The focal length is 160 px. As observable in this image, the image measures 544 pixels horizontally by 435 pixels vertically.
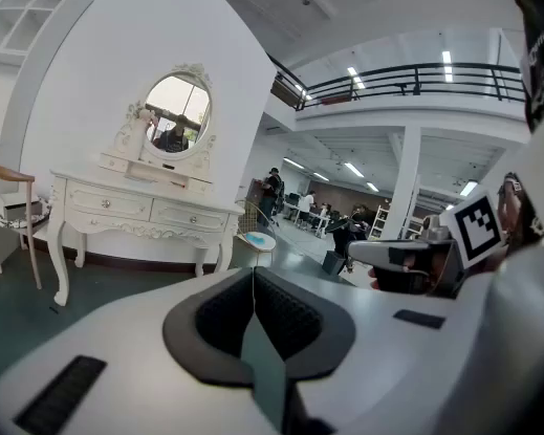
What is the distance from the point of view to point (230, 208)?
83.2 cm

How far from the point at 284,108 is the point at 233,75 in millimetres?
2604

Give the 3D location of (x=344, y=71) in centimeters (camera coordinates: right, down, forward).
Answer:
(181.7, -329.9, 264.5)

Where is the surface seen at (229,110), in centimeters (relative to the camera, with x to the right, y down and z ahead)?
(-30.7, -79.2, 97.8)

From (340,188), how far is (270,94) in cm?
443.8

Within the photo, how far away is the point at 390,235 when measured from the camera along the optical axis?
1.905m

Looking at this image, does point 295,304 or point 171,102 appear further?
point 171,102

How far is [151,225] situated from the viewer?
0.610 m

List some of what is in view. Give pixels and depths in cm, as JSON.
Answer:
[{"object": "dressing table", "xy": [145, 208], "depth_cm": 57.0}]

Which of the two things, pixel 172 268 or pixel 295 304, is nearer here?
pixel 295 304

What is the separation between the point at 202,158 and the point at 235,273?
109.4 centimetres

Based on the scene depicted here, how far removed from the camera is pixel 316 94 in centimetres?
315.6

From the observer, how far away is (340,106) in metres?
2.434

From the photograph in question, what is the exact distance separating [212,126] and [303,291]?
117.6 centimetres

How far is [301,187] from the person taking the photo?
5867 mm

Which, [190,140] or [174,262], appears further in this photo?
[174,262]

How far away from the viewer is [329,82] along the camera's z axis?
2.677 metres

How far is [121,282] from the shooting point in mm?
777
